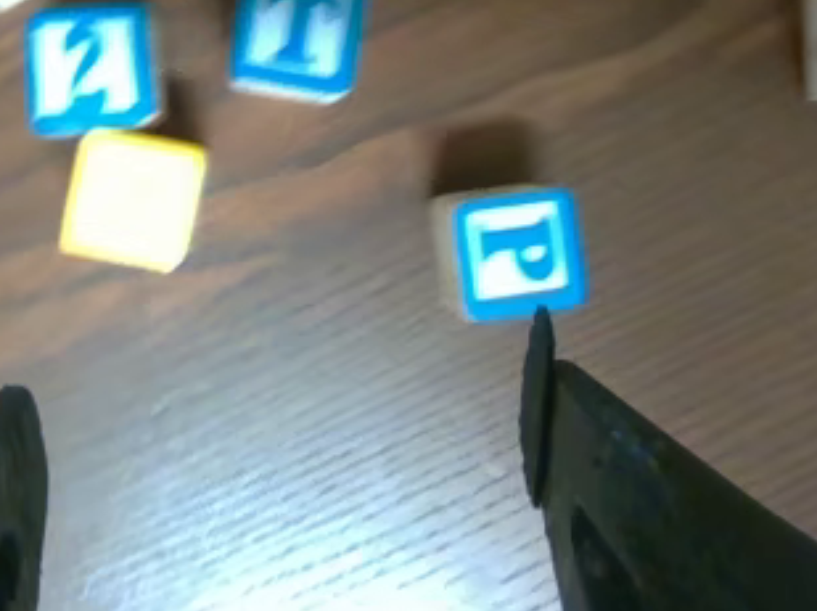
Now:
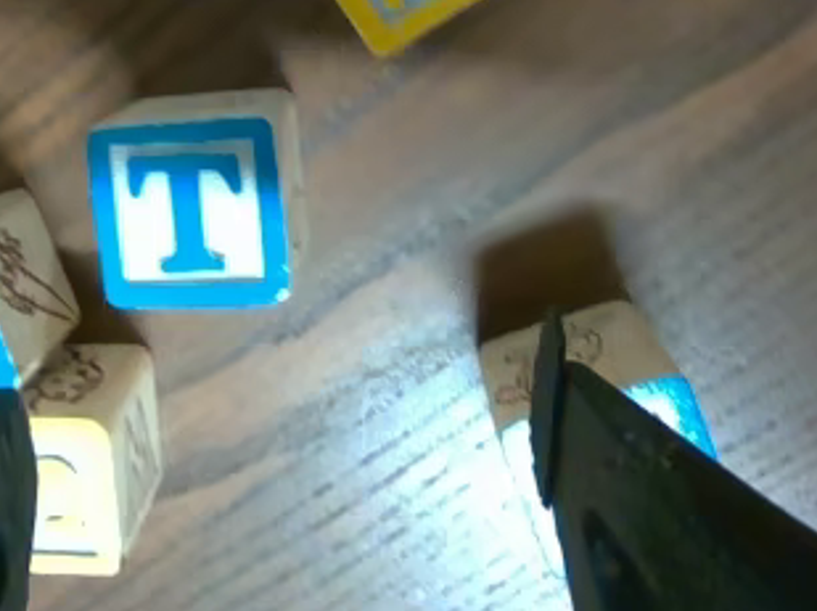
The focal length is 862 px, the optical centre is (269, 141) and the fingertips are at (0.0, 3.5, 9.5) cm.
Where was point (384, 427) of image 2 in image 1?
[354, 247]
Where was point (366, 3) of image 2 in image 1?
out of view
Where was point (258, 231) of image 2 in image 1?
[340, 47]
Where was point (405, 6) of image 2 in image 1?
out of view
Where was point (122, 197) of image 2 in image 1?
[261, 9]
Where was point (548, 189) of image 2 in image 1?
[496, 102]
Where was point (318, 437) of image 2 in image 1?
[307, 246]
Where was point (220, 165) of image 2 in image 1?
[328, 2]
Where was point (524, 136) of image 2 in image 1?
[489, 65]
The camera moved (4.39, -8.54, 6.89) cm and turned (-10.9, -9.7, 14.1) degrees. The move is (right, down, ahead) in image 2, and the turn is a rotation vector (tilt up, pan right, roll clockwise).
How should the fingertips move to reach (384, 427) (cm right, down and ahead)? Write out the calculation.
Match in image 1: (354, 247)
Lens distortion: small
Without the rotation = (354, 247) rotated by (10.9, 9.7, -14.1) degrees = (508, 41)
Disparity in y = 41 - 427 = -386 px
Pixels from centre = 41 - 141 = -100 px
Depth = (focal length * move down - pixels from centre * move ahead) / disparity = (862 * (-8.54) - (-100) * 6.89) / (-386) = (-7361.48 - (-689)) / (-386) = -6672.48 / (-386) = 17.3 cm
Right of the camera = (x - centre x) * depth / focal length = (384 - 269) * 17.3 / 862 = 2.3 cm
Down from the camera = (y - centre y) * depth / focal length = (427 - 141) * 17.3 / 862 = 5.7 cm
From the fingertips = (right, down, depth) - fingertips = (2.3, 5.7, 17.3) - (0.0, 3.5, 9.5) = (2.3, 2.2, 7.8) cm
If I closed now, would that point be between the fingertips? no
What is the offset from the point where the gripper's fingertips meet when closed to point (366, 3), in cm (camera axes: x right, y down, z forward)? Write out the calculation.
Match in image 1: out of view, so can't triangulate
Depth by eye ~ 12.5 cm
Right of the camera = (x - centre x) * depth / focal length = (366 - 269) * 12.5 / 862 = 1.4 cm
Down from the camera = (y - centre y) * depth / focal length = (3 - 141) * 12.5 / 862 = -2.0 cm
From the fingertips = (right, down, depth) - fingertips = (1.4, -2.0, 12.5) - (0.0, 3.5, 9.5) = (1.4, -5.5, 3.0) cm
If I closed now, would that point be between the fingertips? no
